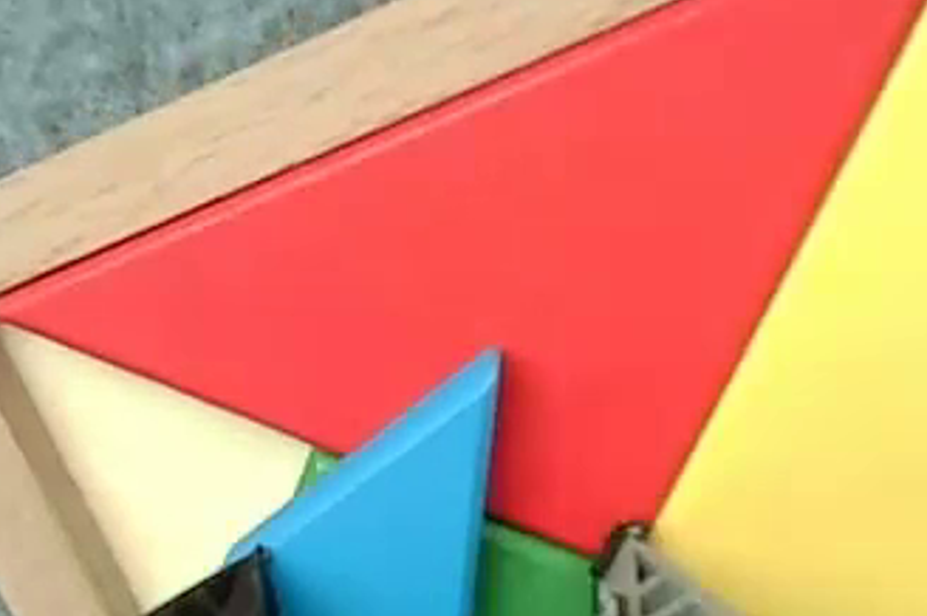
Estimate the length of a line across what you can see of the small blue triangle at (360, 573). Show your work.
Actual span ~ 2.0 cm
Edges: (268, 564), (474, 585)
Span in pixels = sqrt((474 - 268)**2 + (585 - 564)**2) = 207 px
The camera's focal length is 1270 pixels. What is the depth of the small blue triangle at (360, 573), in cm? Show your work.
Distance = focal length * actual span / span in pixels = 1270 * 2.0 / 207 = 12.3 cm
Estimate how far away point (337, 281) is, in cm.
12.1
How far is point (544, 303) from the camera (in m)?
0.121
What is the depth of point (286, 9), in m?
0.123
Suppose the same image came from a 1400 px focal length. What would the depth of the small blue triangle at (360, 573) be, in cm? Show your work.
Distance = focal length * actual span / span in pixels = 1400 * 2.0 / 207 = 13.5 cm
